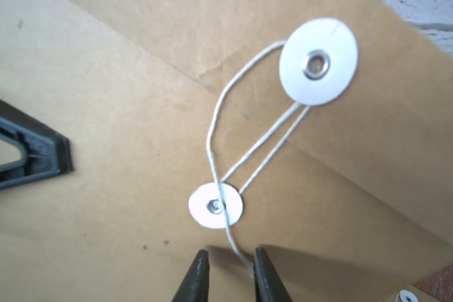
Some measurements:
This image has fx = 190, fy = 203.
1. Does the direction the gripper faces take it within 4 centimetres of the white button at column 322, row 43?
No
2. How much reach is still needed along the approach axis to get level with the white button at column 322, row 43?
0.9 centimetres
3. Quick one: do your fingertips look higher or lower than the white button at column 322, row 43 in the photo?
Lower
